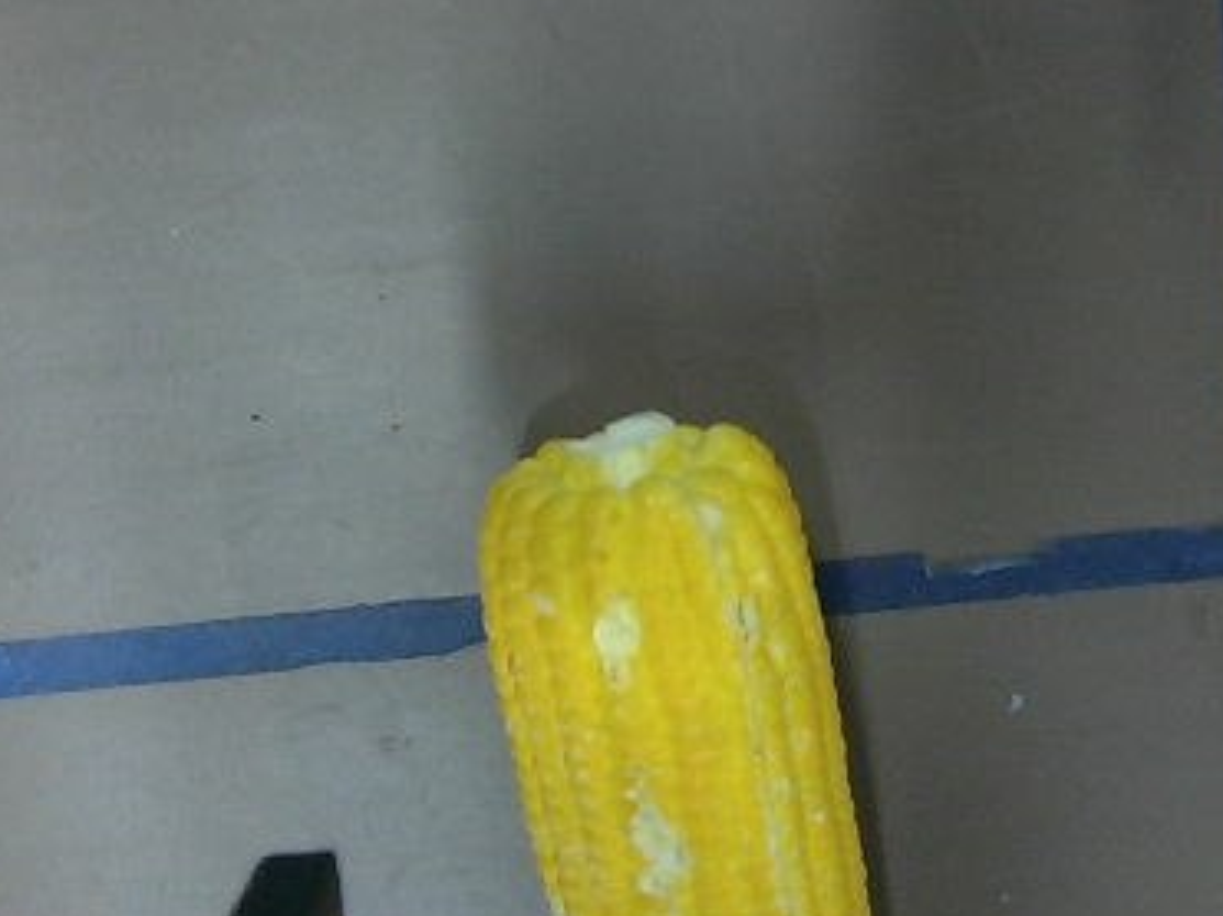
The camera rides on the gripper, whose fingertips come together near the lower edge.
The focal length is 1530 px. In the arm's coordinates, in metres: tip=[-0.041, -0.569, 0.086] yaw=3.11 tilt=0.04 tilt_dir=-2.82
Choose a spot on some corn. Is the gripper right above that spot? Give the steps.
Corn: pixel (657, 650)
Spot straight below the gripper: (755, 703)
Gap right in the image: about -0.013 m
Gap up in the image: about 0.009 m
Image right, in the arm's axes = (cos(yaw), sin(yaw)) = (cos(3.11), sin(3.11)) = (-1.000, 0.032)
Image up, in the arm's axes = (-sin(yaw), cos(yaw)) = (-0.032, -1.000)
Move = gap right * image right + gap up * image up = -0.013 * (-1.000, 0.032) + 0.009 * (-0.032, -1.000) = (0.013, -0.009) m
New position = tip + move = (-0.041, -0.569) + (0.013, -0.009) = (-0.028, -0.578) m
Length of the move = sqrt(0.013^2 + (-0.009)^2) = 0.016 m
Lined up (within 0.02 m)? 0.016 < 0.02, so yes
